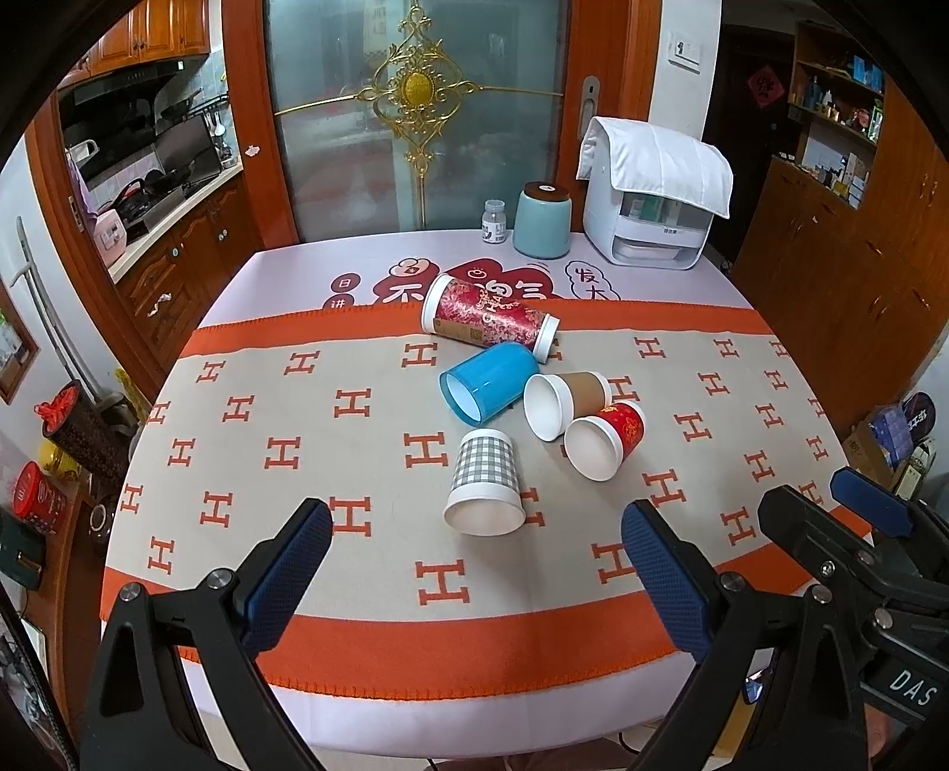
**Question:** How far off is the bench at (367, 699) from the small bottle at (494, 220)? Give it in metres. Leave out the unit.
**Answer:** 0.790

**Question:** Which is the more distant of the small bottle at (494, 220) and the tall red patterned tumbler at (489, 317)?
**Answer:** small bottle

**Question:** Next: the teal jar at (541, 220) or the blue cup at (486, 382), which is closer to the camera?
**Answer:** blue cup

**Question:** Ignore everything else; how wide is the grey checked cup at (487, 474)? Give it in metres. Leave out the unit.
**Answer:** 0.060

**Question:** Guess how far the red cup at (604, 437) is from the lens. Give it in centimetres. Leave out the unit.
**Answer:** 35.4

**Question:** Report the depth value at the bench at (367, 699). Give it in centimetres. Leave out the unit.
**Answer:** 23.7

